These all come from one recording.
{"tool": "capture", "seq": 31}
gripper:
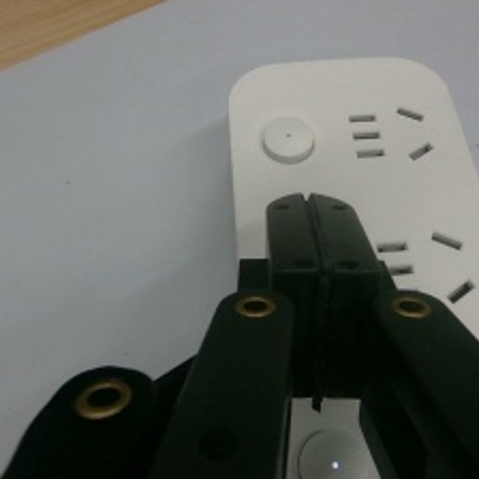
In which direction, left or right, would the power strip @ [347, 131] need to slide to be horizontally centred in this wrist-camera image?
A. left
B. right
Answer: A. left
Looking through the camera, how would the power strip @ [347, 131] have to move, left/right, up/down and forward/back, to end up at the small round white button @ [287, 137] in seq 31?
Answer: 1.8 centimetres left, 0.3 centimetres down, 0.3 centimetres back.
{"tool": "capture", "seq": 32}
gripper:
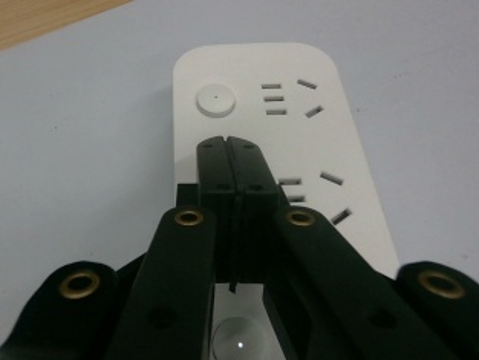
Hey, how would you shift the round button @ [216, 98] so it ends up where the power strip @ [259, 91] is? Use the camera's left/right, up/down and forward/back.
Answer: 1.8 centimetres right, 0.4 centimetres up, 0.3 centimetres forward.
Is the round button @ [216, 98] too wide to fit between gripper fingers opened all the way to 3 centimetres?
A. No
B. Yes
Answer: A. No
